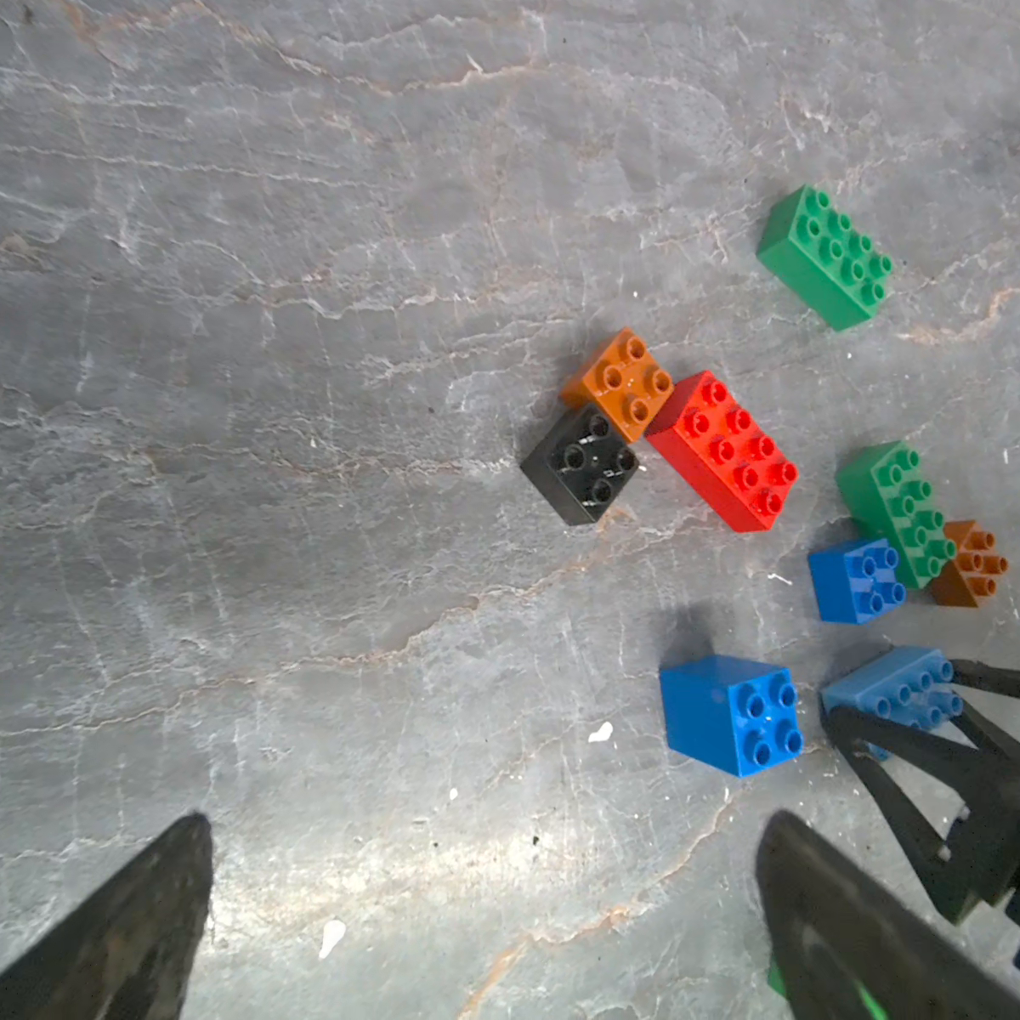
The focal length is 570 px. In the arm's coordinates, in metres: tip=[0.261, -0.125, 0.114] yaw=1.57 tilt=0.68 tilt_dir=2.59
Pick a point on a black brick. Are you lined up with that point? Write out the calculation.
Black brick: at (581, 464)
Where the gripper would land if lowered straight down: (355, 704)
Error right in the image ≈ 0.076 m
Error up in the image ≈ 0.078 m
Image right, in the arm's axes = (cos(yaw), sin(yaw)) = (cos(1.57), sin(1.57)) = (0.001, 1.000)
Image up, in the arm's axes = (-sin(yaw), cos(yaw)) = (-1.000, 0.001)
Move = error right × image right + error up × image up = 0.076 × (0.001, 1.000) + 0.078 × (-1.000, 0.001) = (-0.078, 0.076) m
Goal = tip + move = (0.261, -0.125) + (-0.078, 0.076) = (0.183, -0.049) m
Length of the move = √((-0.078)² + 0.076²) = 0.109 m
Lined up (within 0.02 m)? 0.109 ≥ 0.02, so no
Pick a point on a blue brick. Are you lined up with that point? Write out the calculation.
Blue brick: at (730, 716)
Where the gripper would land if lowered straight down: (355, 704)
Error right in the image ≈ 0.130 m
Error up in the image ≈ -0.008 m
Image right, in the arm's axes = (cos(yaw), sin(yaw)) = (cos(1.57), sin(1.57)) = (0.001, 1.000)
Image up, in the arm's axes = (-sin(yaw), cos(yaw)) = (-1.000, 0.001)
Move = error right × image right + error up × image up = 0.130 × (0.001, 1.000) + (-0.008) × (-1.000, 0.001) = (0.008, 0.130) m
Goal = tip + move = (0.261, -0.125) + (0.008, 0.130) = (0.269, 0.005) m
Length of the move = √(0.008² + 0.130²) = 0.130 m
Lined up (within 0.02 m)? 0.130 ≥ 0.02, so no
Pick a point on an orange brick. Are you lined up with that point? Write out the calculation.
Orange brick: at (620, 380)
Where the gripper would land if lowered straight down: (355, 704)
Error right in the image ≈ 0.094 m
Error up in the image ≈ 0.110 m
Image right, in the arm's axes = (cos(yaw), sin(yaw)) = (cos(1.57), sin(1.57)) = (0.001, 1.000)
Image up, in the arm's axes = (-sin(yaw), cos(yaw)) = (-1.000, 0.001)
Move = error right × image right + error up × image up = 0.094 × (0.001, 1.000) + 0.110 × (-1.000, 0.001) = (-0.110, 0.094) m
Goal = tip + move = (0.261, -0.125) + (-0.110, 0.094) = (0.151, -0.031) m
Length of the move = √((-0.110)² + 0.094²) = 0.145 m
Lined up (within 0.02 m)? 0.145 ≥ 0.02, so no
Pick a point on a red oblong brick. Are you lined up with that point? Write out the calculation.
Red oblong brick: at (721, 451)
Where the gripper would land if lowered straight down: (355, 704)
Error right in the image ≈ 0.148 m
Error up in the image ≈ 0.089 m
Image right, in the arm's axes = (cos(yaw), sin(yaw)) = (cos(1.57), sin(1.57)) = (0.001, 1.000)
Image up, in the arm's axes = (-sin(yaw), cos(yaw)) = (-1.000, 0.001)
Move = error right × image right + error up × image up = 0.148 × (0.001, 1.000) + 0.089 × (-1.000, 0.001) = (-0.089, 0.148) m
Goal = tip + move = (0.261, -0.125) + (-0.089, 0.148) = (0.172, 0.023) m
Length of the move = √((-0.089)² + 0.148²) = 0.173 m
Lined up (within 0.02 m)? 0.173 ≥ 0.02, so no
